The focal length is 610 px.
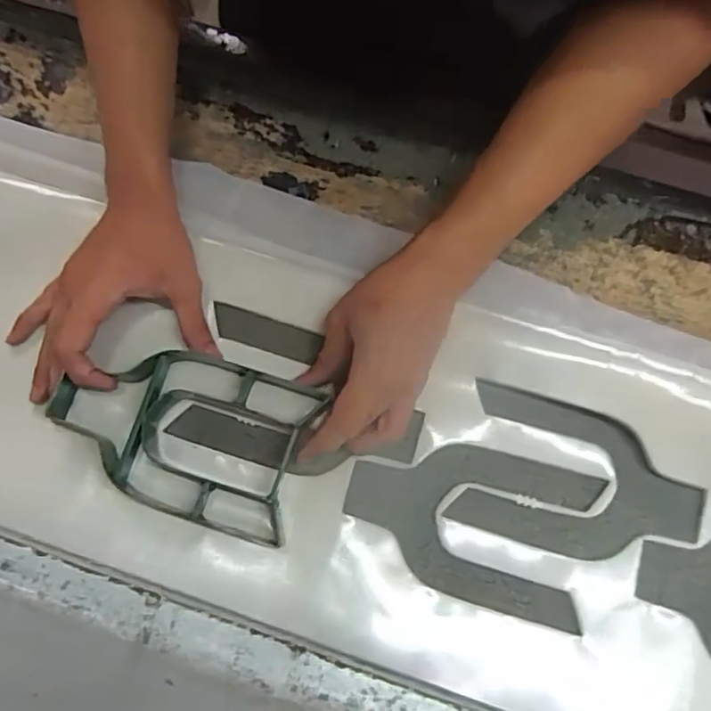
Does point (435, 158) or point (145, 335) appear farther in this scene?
point (435, 158)

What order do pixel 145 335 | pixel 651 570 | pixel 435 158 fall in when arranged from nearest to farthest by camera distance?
pixel 651 570 → pixel 145 335 → pixel 435 158

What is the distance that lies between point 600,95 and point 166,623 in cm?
39.5

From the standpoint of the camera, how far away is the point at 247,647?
1.048 ft

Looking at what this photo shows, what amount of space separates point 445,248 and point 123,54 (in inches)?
10.05

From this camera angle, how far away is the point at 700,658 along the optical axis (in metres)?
0.40

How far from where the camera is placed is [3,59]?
1.738 ft

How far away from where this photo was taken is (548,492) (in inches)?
16.95

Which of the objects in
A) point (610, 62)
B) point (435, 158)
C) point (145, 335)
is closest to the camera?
point (610, 62)

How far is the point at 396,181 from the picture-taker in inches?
19.72

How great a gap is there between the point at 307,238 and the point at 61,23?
0.960 feet

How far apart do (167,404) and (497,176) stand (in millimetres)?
278

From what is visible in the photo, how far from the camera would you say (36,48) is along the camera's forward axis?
1.747 feet

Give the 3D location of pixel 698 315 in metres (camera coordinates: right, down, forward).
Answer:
(0.268, -0.031, 0.480)

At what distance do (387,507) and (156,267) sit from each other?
231 millimetres

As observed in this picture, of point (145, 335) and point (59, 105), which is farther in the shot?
point (59, 105)

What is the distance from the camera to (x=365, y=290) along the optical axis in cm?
40.1

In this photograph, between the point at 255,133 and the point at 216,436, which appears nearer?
the point at 216,436

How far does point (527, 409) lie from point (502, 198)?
5.87 inches

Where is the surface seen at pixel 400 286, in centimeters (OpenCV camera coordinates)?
(2.9, -4.4, 39.5)

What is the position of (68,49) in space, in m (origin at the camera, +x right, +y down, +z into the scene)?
(-0.249, -0.266, 0.533)

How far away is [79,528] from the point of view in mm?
423

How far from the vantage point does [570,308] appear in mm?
468
